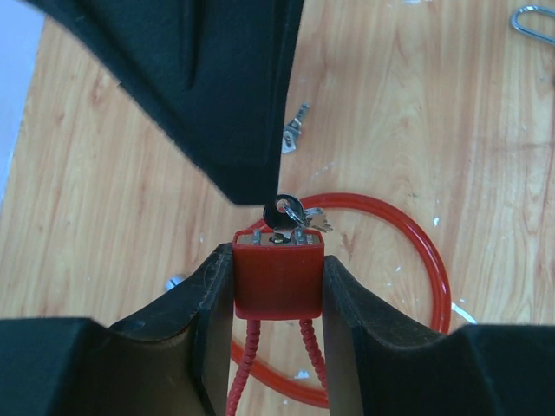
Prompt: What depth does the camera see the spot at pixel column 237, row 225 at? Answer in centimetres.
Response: 36.1 centimeters

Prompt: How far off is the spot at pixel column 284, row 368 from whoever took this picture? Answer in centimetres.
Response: 31.9 centimeters

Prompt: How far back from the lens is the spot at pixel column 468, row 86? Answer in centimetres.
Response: 29.1 centimeters

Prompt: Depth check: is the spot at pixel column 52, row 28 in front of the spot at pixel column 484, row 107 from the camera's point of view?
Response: No

